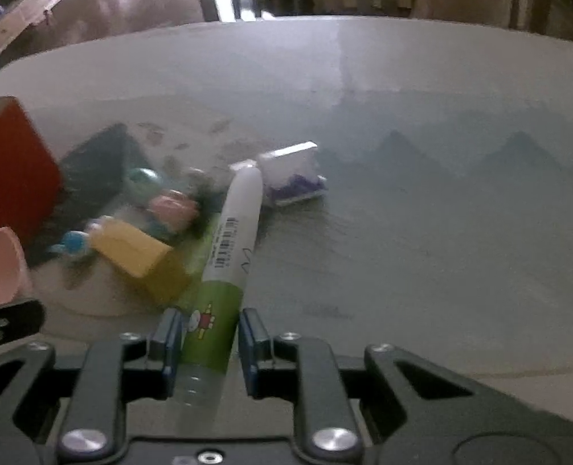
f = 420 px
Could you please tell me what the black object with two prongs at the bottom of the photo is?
A robot gripper
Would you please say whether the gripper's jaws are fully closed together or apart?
Apart
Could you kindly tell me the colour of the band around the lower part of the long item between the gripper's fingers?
The band is green.
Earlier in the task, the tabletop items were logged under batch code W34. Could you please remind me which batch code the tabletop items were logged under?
W34
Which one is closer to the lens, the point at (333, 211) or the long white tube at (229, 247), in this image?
Going with the long white tube at (229, 247).
